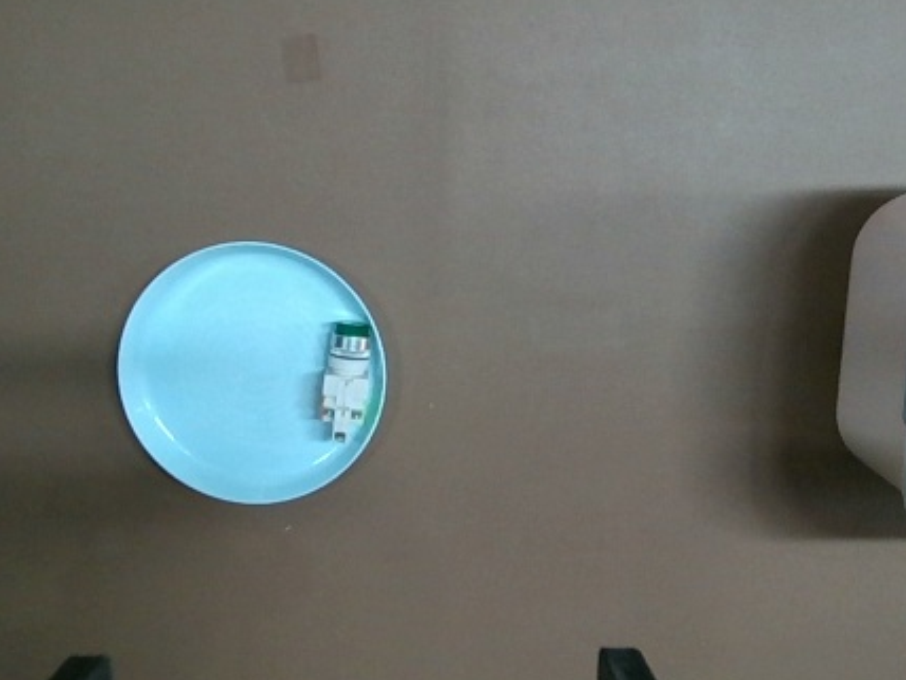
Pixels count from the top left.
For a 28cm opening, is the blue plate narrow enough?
yes
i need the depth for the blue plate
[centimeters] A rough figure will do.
about 58cm
